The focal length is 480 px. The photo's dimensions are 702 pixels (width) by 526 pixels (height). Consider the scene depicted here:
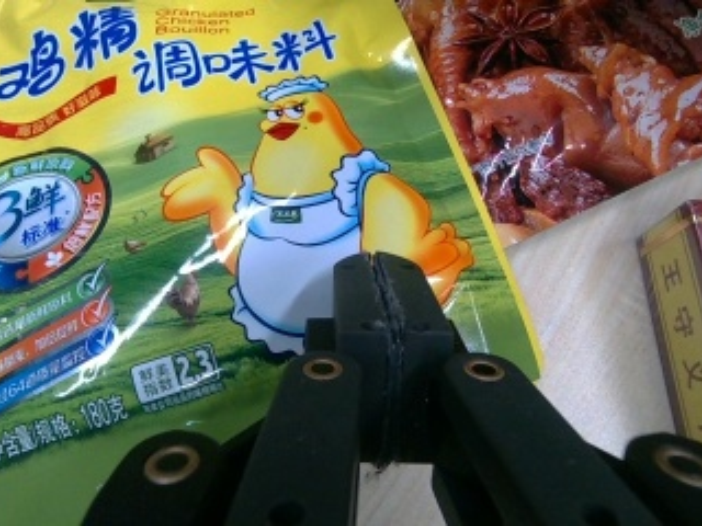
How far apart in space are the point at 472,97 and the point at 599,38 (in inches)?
1.69

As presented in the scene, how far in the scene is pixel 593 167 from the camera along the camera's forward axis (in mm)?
133

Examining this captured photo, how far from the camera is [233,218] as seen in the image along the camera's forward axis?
113mm

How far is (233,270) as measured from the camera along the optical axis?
0.357 ft

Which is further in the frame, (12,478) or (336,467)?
(12,478)

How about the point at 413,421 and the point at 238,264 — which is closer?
the point at 413,421

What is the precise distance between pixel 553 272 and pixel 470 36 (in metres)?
0.074

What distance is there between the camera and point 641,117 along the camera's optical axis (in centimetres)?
13.7

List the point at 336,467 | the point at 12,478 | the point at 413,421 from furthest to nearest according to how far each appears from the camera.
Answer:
the point at 12,478, the point at 413,421, the point at 336,467

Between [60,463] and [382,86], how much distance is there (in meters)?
0.122

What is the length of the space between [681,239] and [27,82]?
0.597ft

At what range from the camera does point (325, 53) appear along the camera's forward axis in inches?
5.39

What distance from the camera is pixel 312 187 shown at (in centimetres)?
11.7

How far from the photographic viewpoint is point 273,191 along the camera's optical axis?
0.116 metres

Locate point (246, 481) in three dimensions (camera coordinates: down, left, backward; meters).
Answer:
(0.023, 0.011, -0.050)

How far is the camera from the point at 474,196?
12.4 centimetres

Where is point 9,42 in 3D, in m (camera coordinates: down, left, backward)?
(-0.069, 0.107, -0.144)

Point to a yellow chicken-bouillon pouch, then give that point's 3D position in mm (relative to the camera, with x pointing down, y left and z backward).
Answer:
(198, 220), at (-10, 37, -113)
